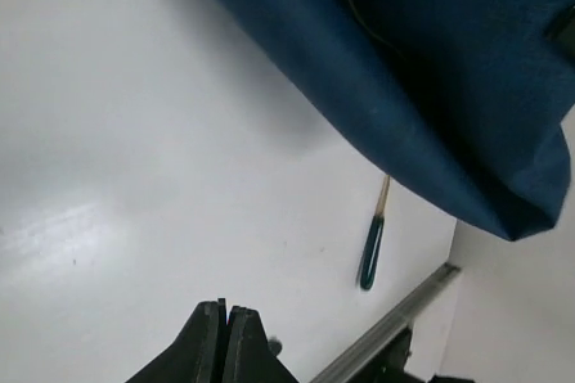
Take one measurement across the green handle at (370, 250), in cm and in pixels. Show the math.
Real size ~ 8.3 cm
Opposite edges: (364, 290), (377, 216)
Size in pixels = sqrt((377 - 364)**2 + (290 - 216)**2) = 75 px
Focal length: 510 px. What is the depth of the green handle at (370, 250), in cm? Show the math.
Depth = focal length * real size / size in pixels = 510 * 8.3 / 75 = 56.4 cm
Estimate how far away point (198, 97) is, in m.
0.297
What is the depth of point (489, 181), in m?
0.255
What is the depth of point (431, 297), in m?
0.764
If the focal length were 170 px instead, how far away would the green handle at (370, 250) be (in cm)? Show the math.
Depth = focal length * real size / size in pixels = 170 * 8.3 / 75 = 18.8 cm
